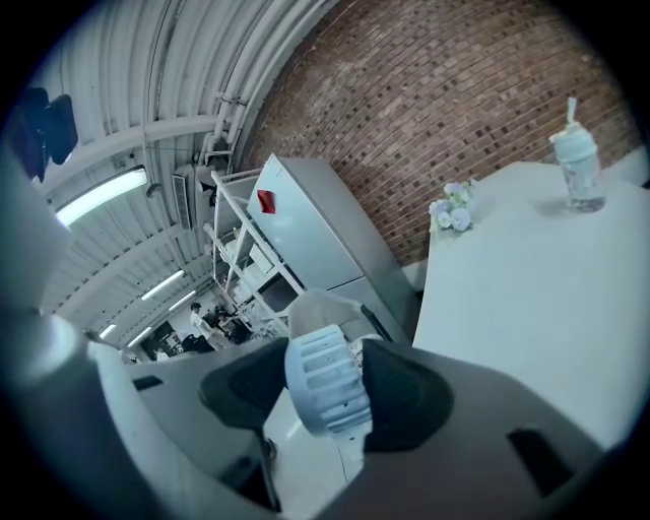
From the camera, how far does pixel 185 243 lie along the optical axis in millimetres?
2773

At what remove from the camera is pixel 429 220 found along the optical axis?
101.2 centimetres

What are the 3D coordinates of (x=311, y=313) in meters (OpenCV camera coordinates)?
(-0.084, 0.305, 0.865)

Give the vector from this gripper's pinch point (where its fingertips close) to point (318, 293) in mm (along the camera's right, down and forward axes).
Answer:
(-35, 130, 754)

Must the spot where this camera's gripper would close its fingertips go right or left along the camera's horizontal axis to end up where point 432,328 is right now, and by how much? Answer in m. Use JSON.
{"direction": "right", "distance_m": 0.196}

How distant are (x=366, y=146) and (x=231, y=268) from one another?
6.807 feet

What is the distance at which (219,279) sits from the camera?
125.36 inches

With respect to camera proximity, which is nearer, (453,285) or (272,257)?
(453,285)

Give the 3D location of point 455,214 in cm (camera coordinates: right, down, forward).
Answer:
(38.6, -13.8, 36.7)

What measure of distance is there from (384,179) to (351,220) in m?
0.452

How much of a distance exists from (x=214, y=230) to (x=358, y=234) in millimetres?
1647

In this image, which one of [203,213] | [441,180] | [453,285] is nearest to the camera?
[453,285]

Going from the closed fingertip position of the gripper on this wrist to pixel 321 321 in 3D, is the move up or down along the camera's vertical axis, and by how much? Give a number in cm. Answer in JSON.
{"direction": "down", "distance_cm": 30.1}

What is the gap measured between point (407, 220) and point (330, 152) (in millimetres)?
849

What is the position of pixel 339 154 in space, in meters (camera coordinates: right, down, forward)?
(0.114, -0.870, 1.108)

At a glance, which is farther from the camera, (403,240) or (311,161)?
(403,240)

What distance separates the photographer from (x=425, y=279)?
120.7 centimetres

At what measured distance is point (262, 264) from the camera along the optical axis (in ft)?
4.486

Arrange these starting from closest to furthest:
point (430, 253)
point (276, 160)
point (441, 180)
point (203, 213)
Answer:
point (430, 253) < point (276, 160) < point (441, 180) < point (203, 213)

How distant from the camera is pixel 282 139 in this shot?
50.02 inches

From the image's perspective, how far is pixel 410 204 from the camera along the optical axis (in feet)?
3.386

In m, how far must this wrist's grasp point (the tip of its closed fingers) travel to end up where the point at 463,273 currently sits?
0.351

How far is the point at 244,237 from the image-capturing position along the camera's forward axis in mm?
1241

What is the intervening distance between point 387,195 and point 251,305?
7.298 feet

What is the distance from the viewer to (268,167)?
0.773 m

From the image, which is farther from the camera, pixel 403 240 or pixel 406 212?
pixel 403 240

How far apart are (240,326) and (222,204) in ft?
14.469
